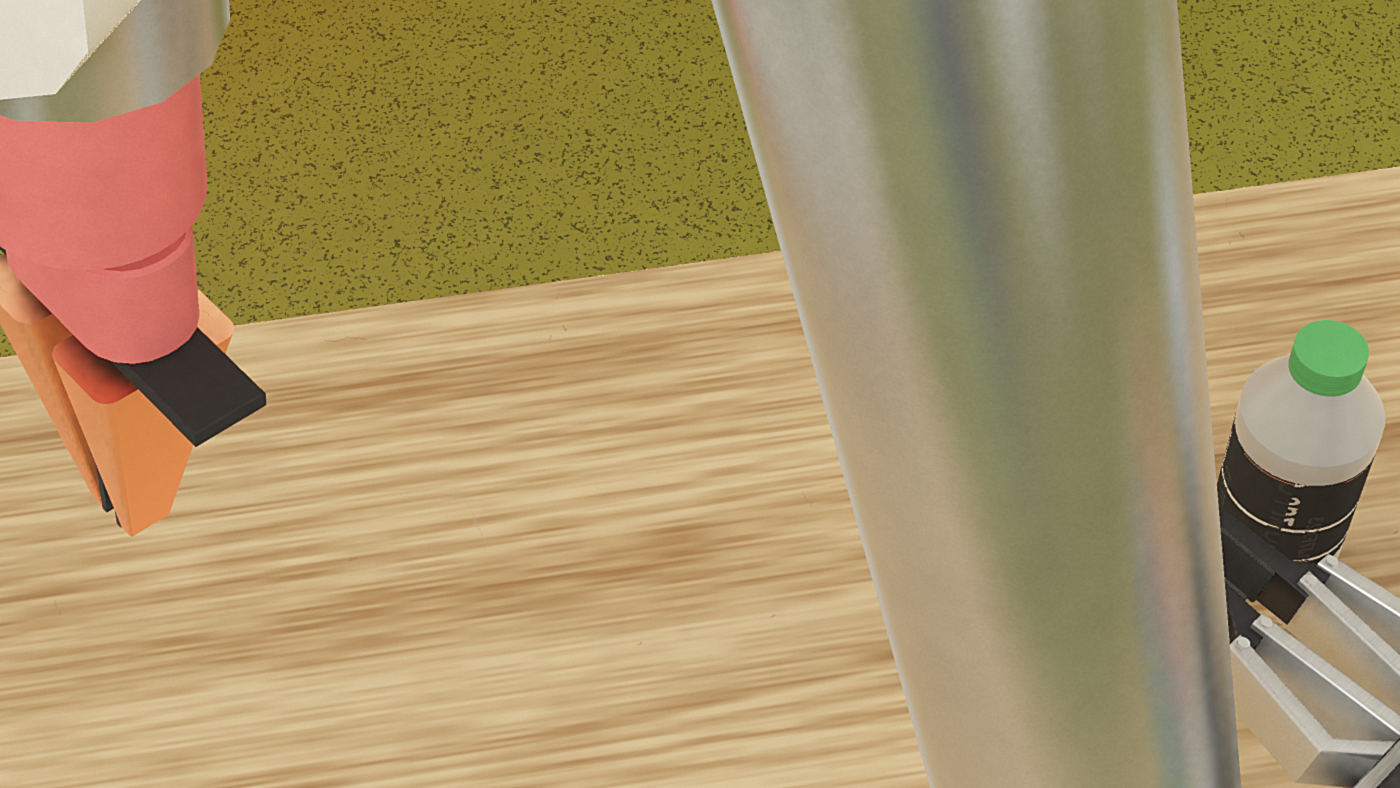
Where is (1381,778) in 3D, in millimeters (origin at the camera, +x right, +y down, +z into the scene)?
(237, 134, 737)

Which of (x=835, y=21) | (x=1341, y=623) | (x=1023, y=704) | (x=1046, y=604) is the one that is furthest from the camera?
(x=1341, y=623)

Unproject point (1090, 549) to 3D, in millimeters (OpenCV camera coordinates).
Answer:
(74, 30, 403)

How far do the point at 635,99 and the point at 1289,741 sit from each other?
147.2cm

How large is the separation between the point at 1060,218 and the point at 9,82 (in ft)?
0.776

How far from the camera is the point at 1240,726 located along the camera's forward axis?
910mm

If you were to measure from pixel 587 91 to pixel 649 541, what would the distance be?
121.8cm

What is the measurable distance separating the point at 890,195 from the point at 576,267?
65.39 inches

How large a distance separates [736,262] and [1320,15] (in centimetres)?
128.3

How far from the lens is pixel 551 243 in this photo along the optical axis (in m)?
2.012

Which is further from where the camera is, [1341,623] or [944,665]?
[1341,623]

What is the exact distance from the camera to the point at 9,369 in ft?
3.476

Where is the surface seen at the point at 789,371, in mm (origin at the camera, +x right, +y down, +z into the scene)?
(44, -11, 1040)

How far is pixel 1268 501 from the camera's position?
35.70 inches

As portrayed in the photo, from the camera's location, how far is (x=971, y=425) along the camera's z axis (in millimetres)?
377

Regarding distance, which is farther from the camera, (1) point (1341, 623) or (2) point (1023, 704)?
(1) point (1341, 623)

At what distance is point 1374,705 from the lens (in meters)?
0.747

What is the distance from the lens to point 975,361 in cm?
36.4

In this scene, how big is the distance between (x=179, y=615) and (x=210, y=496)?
0.066 metres

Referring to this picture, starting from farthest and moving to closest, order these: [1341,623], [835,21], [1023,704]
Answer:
[1341,623], [1023,704], [835,21]

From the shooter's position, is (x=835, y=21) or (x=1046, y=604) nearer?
(x=835, y=21)

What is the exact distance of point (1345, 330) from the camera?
0.869m

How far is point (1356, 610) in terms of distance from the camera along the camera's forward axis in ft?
2.596
